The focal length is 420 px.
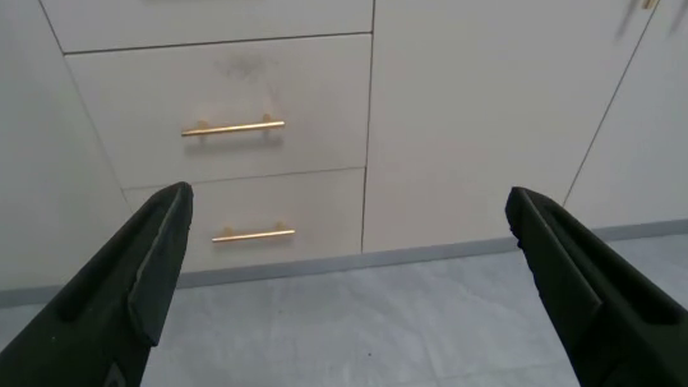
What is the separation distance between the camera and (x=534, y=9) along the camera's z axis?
59.4 cm

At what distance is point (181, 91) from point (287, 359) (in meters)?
0.518

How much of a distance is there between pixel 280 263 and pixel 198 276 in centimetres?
17.8

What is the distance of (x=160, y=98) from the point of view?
57.2cm

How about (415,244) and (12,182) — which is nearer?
(12,182)

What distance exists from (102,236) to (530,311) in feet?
2.759

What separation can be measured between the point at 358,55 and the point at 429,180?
283 millimetres

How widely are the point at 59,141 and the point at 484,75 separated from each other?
2.094 feet

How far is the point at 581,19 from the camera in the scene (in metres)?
0.618

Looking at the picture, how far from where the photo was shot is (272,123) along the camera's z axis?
0.606 m

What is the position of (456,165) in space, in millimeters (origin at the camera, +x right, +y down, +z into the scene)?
(200, -50, 761)

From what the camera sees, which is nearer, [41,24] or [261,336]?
[41,24]

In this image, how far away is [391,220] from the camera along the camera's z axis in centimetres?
82.2

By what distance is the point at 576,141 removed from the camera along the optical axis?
0.773 metres

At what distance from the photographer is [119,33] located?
509 millimetres

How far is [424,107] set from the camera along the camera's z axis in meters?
0.668

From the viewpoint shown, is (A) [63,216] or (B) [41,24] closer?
(B) [41,24]

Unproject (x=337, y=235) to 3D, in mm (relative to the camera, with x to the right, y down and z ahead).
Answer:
(-14, 83, 817)

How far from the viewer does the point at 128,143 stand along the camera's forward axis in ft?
1.987

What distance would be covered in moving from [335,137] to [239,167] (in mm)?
162

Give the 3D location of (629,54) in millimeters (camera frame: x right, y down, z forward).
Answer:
(443, -215, 671)
